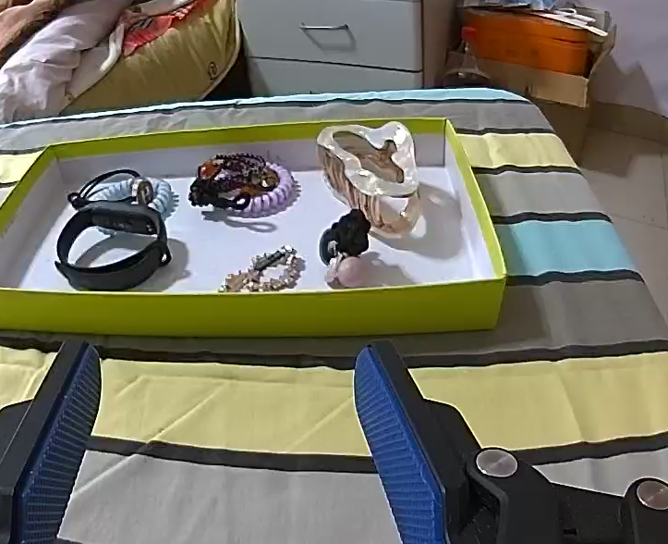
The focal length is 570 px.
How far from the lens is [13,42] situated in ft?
2.43

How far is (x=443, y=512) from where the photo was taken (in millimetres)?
77

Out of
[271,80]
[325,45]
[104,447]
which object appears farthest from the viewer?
[271,80]

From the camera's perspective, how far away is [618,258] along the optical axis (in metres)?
0.30

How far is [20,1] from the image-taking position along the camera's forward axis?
3.136 feet

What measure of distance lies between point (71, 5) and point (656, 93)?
1372 mm

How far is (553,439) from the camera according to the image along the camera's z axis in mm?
219

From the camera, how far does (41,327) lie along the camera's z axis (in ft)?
0.87

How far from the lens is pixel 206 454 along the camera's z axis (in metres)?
0.22

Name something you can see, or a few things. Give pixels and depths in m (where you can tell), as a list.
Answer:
- small gold bracelet [265, 270]
- black wristband [110, 247]
- pink bead [347, 269]: 0.281 m
- shallow lime-green tray [228, 307]: 0.250 m
- striped tablecloth [228, 460]: 0.220 m
- purple coil [278, 199]: 0.338 m

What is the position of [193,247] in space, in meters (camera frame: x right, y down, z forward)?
(-0.079, -0.013, 0.314)

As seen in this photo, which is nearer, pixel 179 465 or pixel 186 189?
pixel 179 465

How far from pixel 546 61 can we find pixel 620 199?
1.113ft

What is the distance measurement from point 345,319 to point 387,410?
0.504 ft

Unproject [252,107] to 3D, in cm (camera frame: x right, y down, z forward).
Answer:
(-6.4, -13.2, 44.3)

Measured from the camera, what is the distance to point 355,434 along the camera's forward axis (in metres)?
0.23

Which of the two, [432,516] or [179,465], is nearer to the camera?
[432,516]

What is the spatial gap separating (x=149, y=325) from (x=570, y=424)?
197 millimetres
